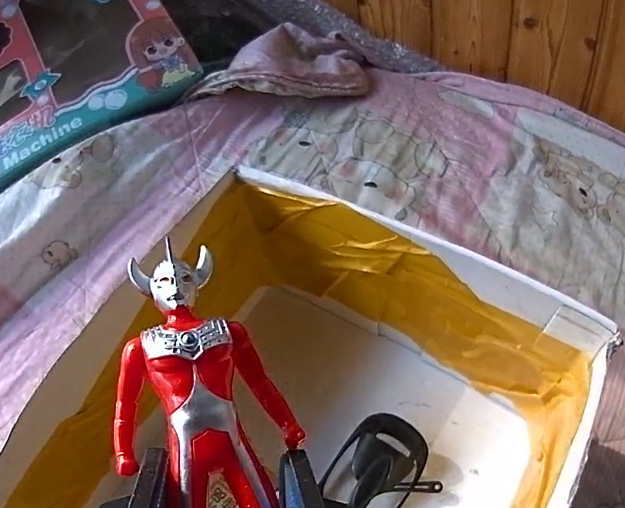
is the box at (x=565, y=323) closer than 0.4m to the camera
Yes.
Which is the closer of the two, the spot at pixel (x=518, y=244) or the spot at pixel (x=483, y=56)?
spot at pixel (x=518, y=244)
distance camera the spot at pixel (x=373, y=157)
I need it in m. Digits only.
0.448
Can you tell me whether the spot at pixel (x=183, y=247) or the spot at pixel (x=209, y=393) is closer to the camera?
spot at pixel (x=209, y=393)
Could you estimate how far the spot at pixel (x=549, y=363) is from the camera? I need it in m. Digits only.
0.230
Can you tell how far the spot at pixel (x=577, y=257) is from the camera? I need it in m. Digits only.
0.362
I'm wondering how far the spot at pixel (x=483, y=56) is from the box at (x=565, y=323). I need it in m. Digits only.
0.389
